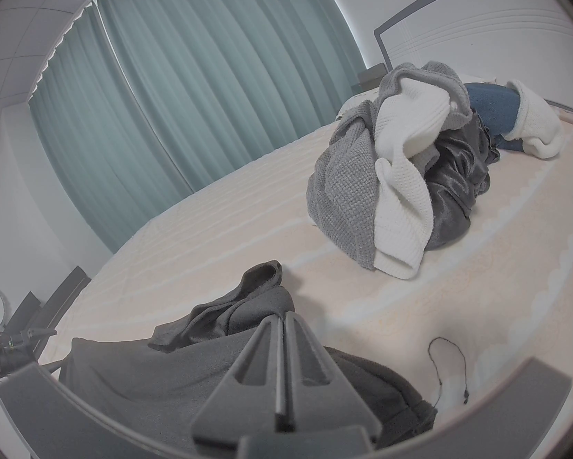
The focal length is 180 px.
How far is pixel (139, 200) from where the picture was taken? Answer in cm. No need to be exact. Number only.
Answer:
137
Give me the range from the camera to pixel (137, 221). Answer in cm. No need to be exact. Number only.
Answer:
149
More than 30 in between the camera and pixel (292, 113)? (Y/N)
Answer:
Y.
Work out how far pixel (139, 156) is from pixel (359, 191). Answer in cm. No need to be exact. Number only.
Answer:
177
